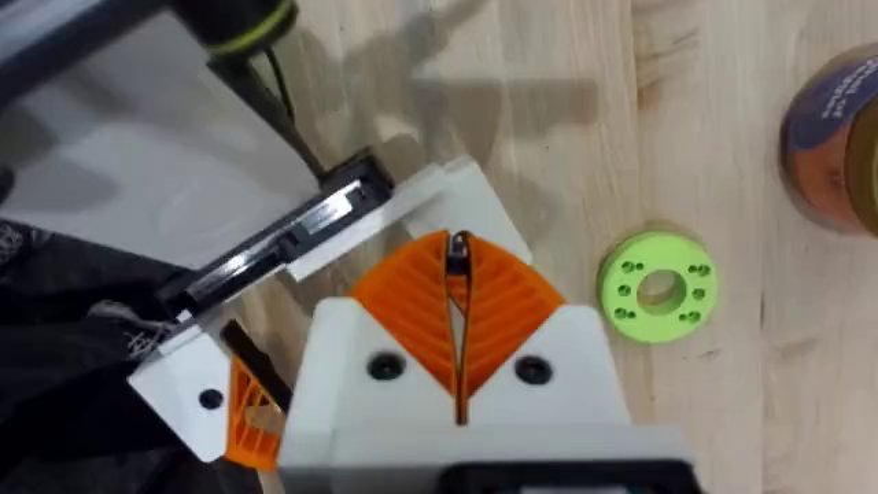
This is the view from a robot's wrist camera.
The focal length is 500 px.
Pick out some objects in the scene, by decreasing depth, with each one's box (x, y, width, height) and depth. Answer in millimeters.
- green plastic ring: [598, 232, 121, 111]; 377 mm
- glass jar: [782, 44, 96, 192]; 313 mm

